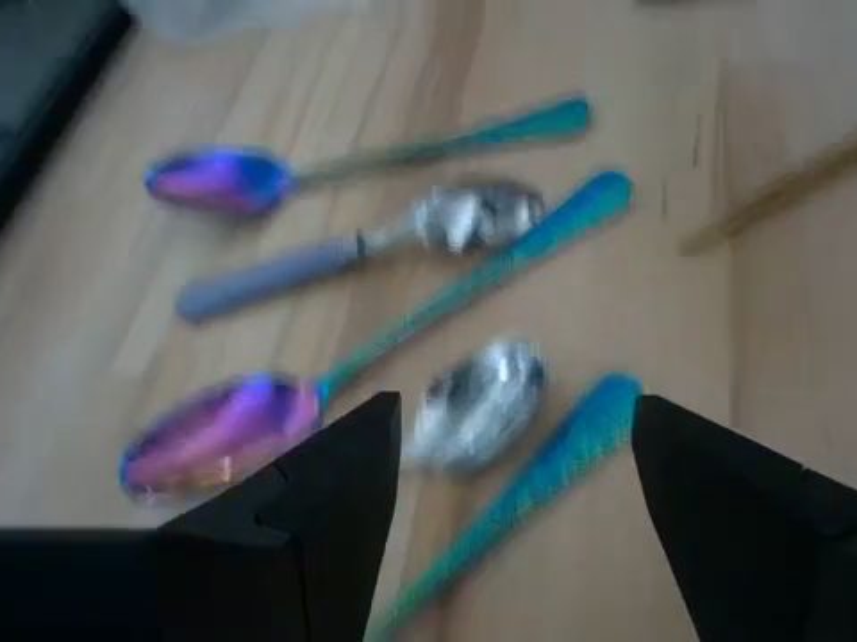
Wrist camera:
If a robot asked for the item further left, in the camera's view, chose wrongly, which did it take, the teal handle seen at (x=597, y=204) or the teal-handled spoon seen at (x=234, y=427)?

the teal handle

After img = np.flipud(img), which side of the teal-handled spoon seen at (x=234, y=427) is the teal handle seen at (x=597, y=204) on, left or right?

right

